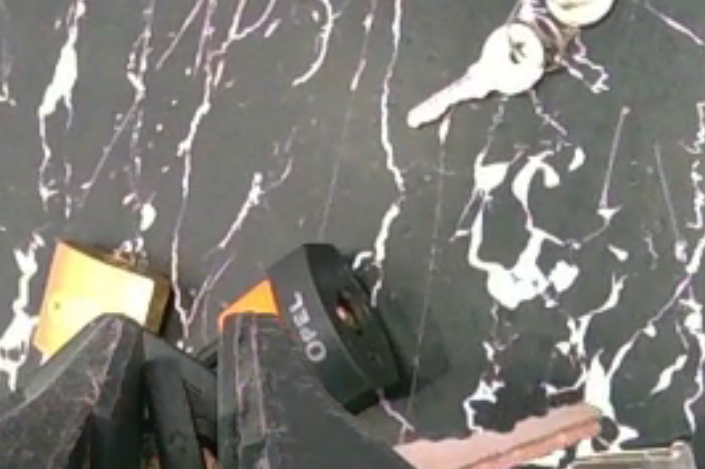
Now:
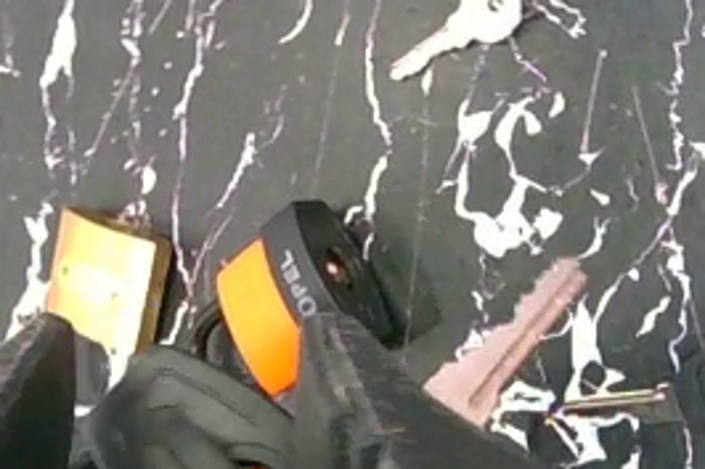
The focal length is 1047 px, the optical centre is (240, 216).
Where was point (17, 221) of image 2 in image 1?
[5, 252]
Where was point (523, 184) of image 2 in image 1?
[539, 236]
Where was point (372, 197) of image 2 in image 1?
[382, 243]
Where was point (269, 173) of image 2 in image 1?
[275, 215]
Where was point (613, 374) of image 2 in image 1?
[626, 431]
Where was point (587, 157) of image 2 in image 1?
[606, 212]
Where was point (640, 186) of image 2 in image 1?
[659, 243]
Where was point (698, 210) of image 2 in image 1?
out of view
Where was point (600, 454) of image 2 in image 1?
out of view
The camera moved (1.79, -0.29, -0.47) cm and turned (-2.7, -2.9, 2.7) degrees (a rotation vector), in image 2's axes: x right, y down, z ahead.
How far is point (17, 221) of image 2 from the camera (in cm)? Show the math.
In image 1: (5, 252)
Lens distortion: small
With the camera's turn undone = (5, 252) rotated by (2.7, 2.9, -2.7) degrees = (61, 212)
Parallax in x = 61 - 17 = 44 px
Pixels from centre = 61 - 240 = -179 px
Depth = (focal length * move right - pixels from centre * move ahead) / parallax = (1047 * 1.79 - (-179) * (-0.47)) / 44 = (1874.13 - 84.13) / 44 = 1790 / 44 = 40.7 cm
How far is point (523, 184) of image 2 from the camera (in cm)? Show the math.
In image 1: (539, 236)
Lens distortion: small
With the camera's turn undone = (539, 236) rotated by (2.7, 2.9, -2.7) degrees = (597, 171)
Parallax in x = 597 - 523 = 74 px
Pixels from centre = 597 - 240 = 357 px
Depth = (focal length * move right - pixels from centre * move ahead) / parallax = (1047 * 1.79 - 357 * (-0.47)) / 74 = (1874.13 - (-167.79)) / 74 = 2041.92 / 74 = 27.6 cm
